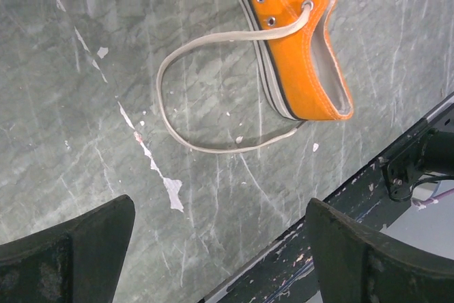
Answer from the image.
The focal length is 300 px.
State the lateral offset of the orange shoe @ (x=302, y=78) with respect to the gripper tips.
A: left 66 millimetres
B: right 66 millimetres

B

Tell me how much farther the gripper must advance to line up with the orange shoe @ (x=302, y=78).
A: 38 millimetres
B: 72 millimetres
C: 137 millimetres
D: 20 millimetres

C

